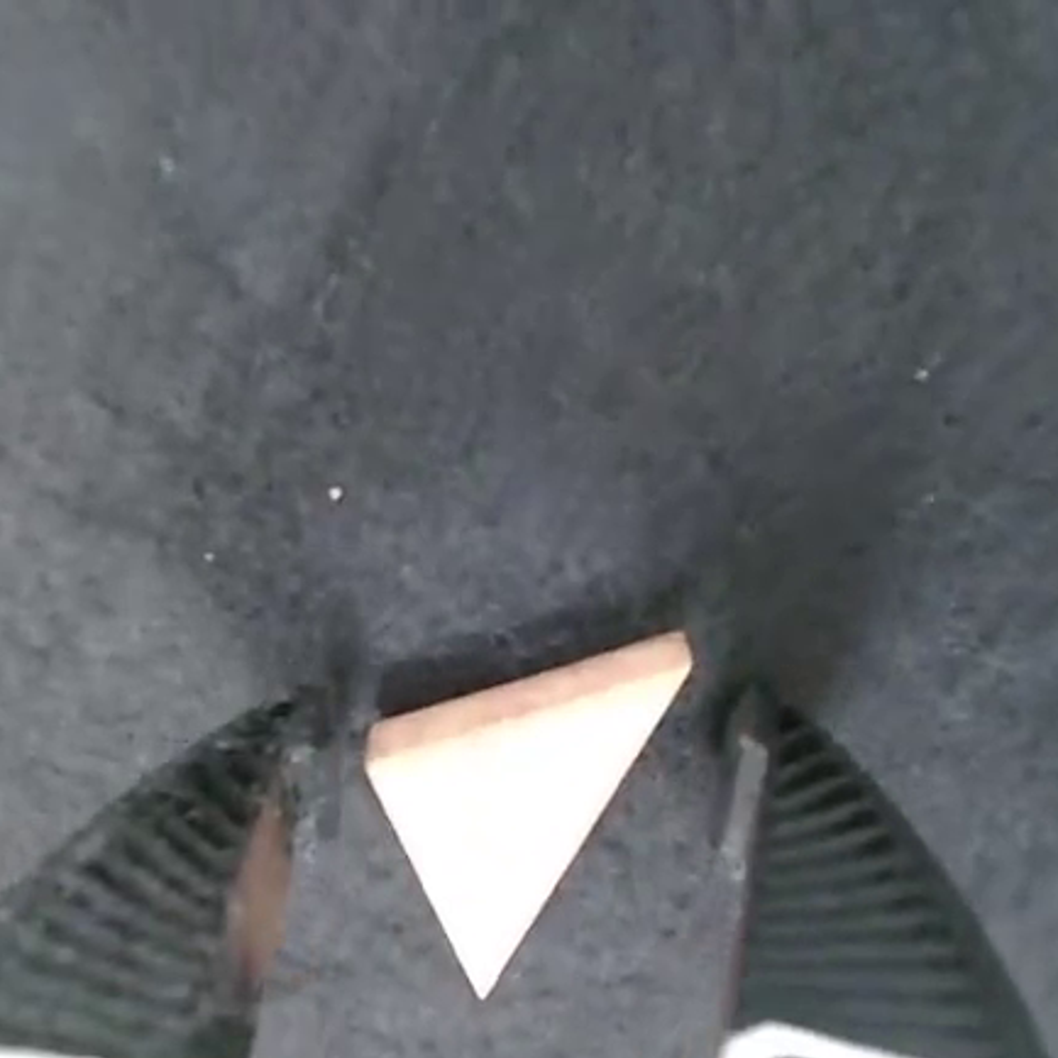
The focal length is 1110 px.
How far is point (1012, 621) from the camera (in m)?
0.109
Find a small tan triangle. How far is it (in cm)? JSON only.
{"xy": [509, 792], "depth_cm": 11.2}
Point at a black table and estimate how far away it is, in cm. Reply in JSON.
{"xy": [10, 294], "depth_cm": 10.4}
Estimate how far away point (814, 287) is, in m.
0.096
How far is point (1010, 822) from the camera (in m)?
0.120
